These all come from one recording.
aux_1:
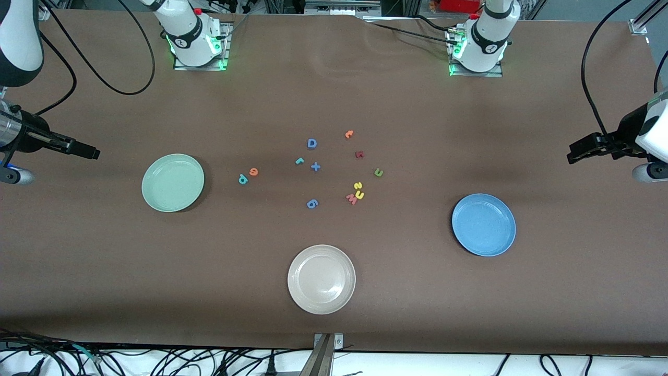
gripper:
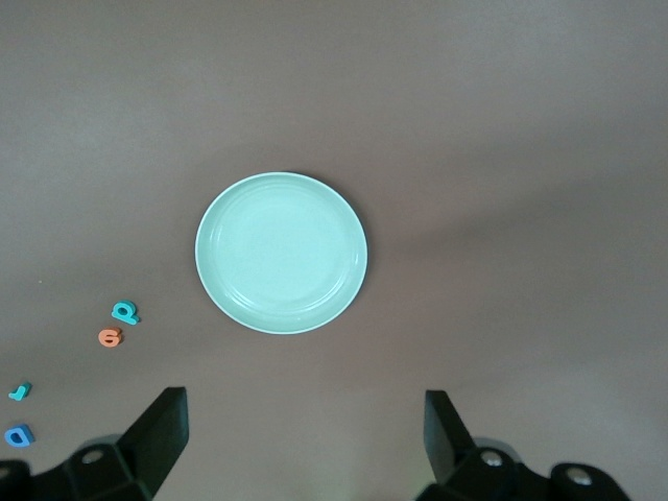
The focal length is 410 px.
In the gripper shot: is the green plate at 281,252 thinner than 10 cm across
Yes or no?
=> no
